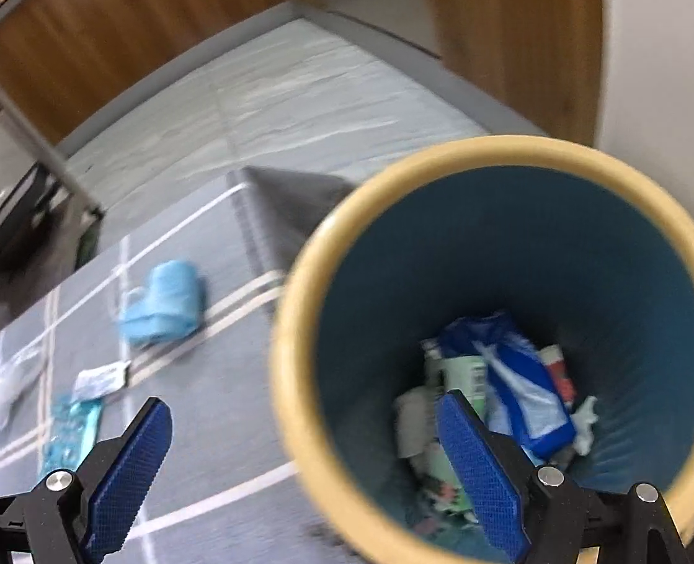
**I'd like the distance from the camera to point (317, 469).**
around 15.0 cm

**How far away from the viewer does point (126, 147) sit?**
around 110.7 cm

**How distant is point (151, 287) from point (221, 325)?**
around 5.8 cm

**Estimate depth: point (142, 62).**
around 121.8 cm

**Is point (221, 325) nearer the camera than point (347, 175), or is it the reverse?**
point (221, 325)

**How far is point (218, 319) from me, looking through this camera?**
around 25.6 cm

